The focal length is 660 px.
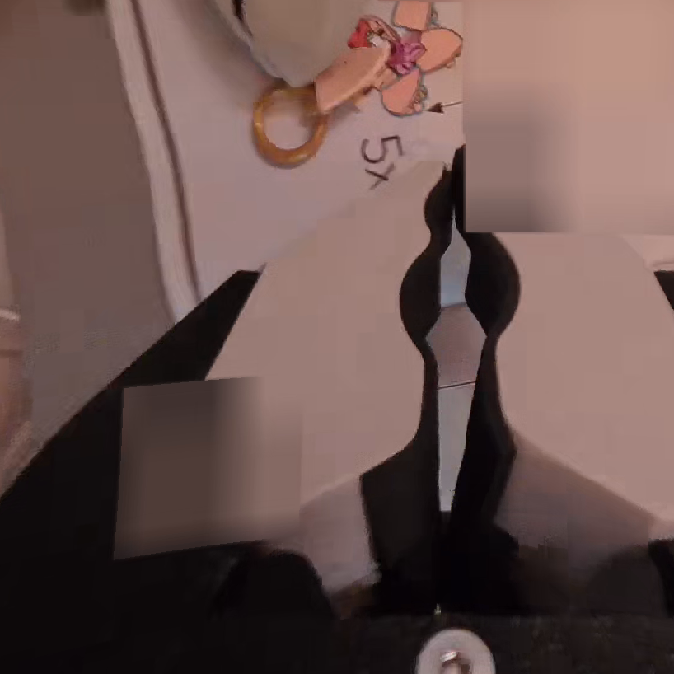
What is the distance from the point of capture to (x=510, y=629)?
0.182 feet

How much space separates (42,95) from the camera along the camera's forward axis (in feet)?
0.563

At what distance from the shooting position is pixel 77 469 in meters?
0.078

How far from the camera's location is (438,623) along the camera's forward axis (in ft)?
0.186

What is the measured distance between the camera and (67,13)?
164mm
